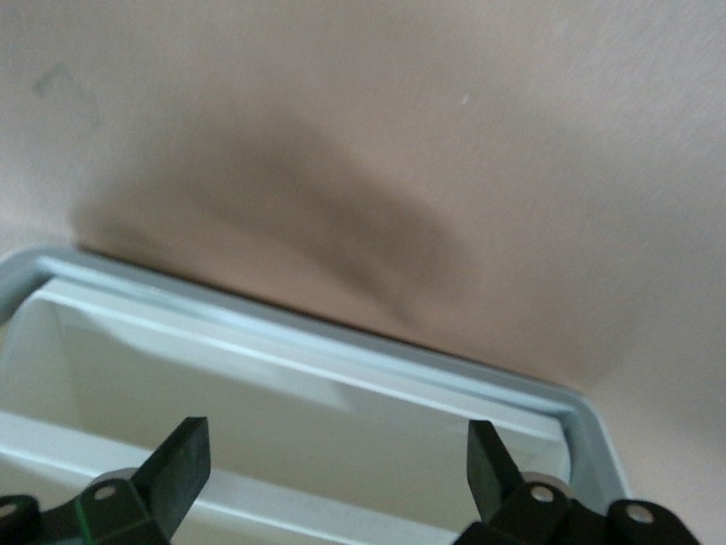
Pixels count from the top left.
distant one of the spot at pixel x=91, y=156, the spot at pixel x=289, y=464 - the spot at pixel x=289, y=464
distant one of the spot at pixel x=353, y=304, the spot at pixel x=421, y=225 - the spot at pixel x=353, y=304
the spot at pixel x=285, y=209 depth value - 18.4 centimetres
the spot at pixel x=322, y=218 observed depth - 18.4 centimetres
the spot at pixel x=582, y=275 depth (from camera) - 18.1 centimetres
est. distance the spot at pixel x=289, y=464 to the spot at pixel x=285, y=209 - 15.1 centimetres
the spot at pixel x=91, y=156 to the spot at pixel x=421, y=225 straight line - 14.2 centimetres
